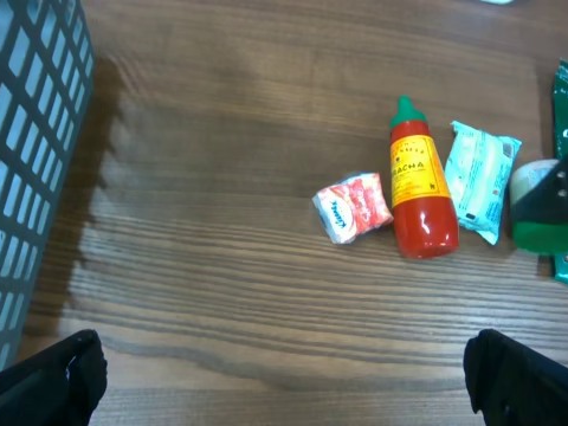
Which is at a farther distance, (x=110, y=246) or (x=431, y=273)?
(x=431, y=273)

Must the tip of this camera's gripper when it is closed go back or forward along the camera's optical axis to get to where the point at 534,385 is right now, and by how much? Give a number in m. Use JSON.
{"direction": "back", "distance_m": 0.024}

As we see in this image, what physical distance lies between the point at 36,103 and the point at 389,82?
0.364 metres

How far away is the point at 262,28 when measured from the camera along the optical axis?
0.446 meters

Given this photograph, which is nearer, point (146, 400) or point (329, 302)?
point (146, 400)

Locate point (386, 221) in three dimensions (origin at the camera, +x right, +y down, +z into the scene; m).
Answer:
(0.103, 0.009, 0.386)

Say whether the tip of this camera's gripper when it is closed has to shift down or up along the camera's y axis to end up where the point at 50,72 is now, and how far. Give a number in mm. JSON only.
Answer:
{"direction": "up", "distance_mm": 135}

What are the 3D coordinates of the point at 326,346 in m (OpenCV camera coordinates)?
(0.041, 0.130, 0.372)

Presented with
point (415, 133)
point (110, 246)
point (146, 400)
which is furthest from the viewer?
point (415, 133)

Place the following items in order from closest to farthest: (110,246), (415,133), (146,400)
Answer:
(146,400) → (110,246) → (415,133)

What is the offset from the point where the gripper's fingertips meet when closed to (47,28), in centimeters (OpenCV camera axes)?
(-16.1, -15.9, 16.6)

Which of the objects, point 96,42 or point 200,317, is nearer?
point 200,317

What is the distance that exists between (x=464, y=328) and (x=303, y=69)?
33.7 cm

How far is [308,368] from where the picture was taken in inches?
14.36

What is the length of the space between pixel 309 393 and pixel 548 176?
307 mm

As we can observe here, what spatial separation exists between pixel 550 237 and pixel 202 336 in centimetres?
35.6

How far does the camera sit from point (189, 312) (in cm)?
35.9

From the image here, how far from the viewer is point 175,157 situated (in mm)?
392

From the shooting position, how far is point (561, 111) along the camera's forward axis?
481 mm

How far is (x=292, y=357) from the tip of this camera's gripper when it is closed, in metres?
0.289

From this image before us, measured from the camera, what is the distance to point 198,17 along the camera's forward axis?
1.430ft

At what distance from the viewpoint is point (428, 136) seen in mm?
399

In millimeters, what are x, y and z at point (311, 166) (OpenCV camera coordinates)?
(30, -50, 416)

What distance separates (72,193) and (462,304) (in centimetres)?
41.1

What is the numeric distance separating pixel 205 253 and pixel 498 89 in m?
0.417

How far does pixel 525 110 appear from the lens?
48.3 cm

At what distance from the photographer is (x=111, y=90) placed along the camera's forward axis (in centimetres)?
39.8
